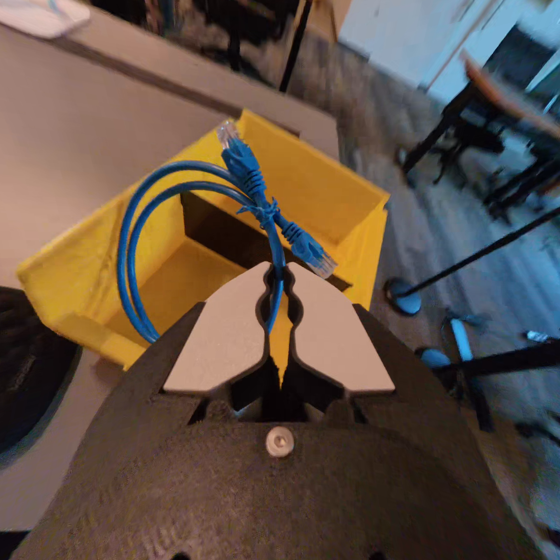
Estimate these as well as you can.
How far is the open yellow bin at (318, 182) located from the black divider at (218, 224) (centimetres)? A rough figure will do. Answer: Close to 15 cm.
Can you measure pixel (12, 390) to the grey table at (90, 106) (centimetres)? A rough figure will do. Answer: About 39 cm apart.
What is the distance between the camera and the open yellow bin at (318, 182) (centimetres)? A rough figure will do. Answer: The depth is 32 cm.
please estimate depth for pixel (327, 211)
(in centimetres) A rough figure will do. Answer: Pixel (327, 211) sits about 34 cm away.
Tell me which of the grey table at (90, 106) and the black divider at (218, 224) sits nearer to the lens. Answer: The closer one is the black divider.
